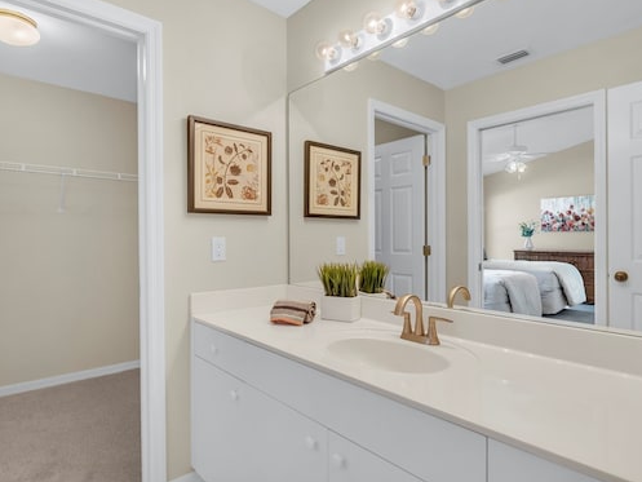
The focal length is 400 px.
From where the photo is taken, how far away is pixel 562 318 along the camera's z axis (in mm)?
1153

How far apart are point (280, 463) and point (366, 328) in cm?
56

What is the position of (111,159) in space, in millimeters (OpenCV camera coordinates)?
(-1763, -685, 3403)

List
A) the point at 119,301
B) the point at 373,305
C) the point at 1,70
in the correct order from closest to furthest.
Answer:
the point at 373,305
the point at 1,70
the point at 119,301

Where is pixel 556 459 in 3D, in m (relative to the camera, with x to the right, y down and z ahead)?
(0.37, 0.35, 0.63)

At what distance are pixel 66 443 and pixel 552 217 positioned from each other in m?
2.62

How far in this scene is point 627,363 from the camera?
39.8 inches

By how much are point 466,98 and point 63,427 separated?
282cm

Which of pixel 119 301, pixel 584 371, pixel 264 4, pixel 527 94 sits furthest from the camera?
pixel 119 301

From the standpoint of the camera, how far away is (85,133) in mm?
3268

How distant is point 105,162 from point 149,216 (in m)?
2.06

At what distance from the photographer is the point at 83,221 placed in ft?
10.7

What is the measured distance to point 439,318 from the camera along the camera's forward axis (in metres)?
1.33

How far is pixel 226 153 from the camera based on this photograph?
1.91 metres

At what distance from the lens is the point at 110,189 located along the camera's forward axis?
338cm

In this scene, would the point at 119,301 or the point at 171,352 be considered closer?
the point at 171,352

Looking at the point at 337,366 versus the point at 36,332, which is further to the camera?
the point at 36,332

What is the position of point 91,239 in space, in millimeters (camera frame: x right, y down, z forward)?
(-1876, -10, 3297)

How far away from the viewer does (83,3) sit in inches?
61.2

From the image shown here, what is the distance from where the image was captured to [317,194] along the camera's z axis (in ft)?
6.71

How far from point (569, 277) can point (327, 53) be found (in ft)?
4.76

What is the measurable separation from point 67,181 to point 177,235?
6.52 ft

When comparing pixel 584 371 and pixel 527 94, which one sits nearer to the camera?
pixel 584 371
